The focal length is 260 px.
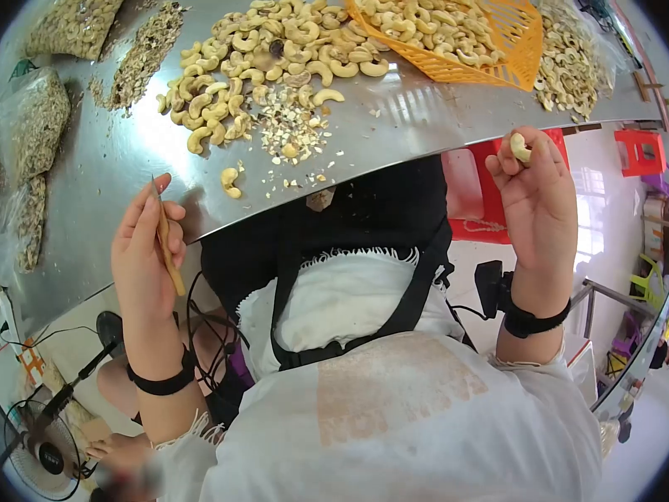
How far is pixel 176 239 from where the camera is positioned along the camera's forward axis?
0.194 m

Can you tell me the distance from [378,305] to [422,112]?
0.658 feet

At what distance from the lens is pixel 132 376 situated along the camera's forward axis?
0.576 ft

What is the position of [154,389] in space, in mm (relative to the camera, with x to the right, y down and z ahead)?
(-183, 142, 186)

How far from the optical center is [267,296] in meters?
0.332

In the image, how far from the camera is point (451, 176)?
2.660 ft

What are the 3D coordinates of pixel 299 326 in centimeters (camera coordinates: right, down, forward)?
(-3.8, 8.1, 26.5)

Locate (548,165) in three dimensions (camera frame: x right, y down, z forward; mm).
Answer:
(127, -51, 107)

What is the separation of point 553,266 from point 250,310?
34.7 cm

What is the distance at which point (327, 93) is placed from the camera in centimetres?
20.3

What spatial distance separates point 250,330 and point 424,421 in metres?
0.268

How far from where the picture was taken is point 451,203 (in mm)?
854

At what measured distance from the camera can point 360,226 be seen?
372mm

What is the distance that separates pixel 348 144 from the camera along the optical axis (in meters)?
0.217

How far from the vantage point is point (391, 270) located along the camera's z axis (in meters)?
0.312
